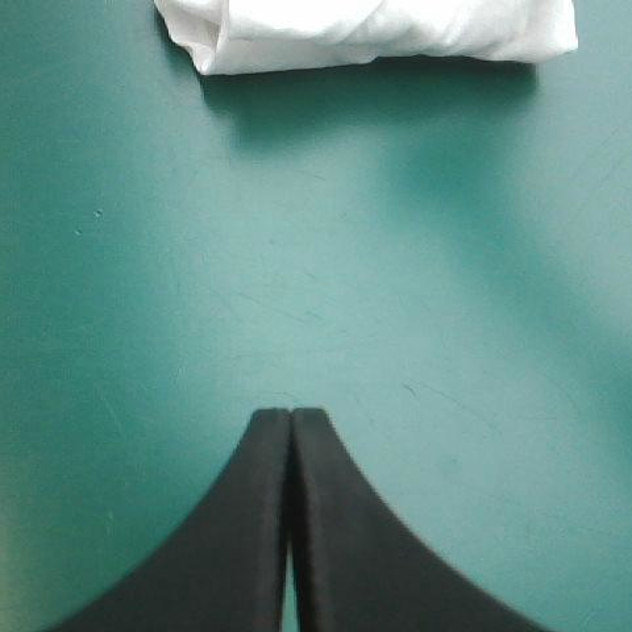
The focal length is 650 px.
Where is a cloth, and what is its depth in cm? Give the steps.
Pixel: (231, 36)
Edges: (171, 37), (576, 37)
Size in pixels = 576 - 171 = 405 px
Actual size ~ 21.6 cm
Depth = focal length * actual size / size in pixels = 650 * 21.6 / 405 = 34.7 cm
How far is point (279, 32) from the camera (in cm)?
31.7
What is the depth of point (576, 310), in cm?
33.8
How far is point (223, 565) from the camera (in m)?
0.070
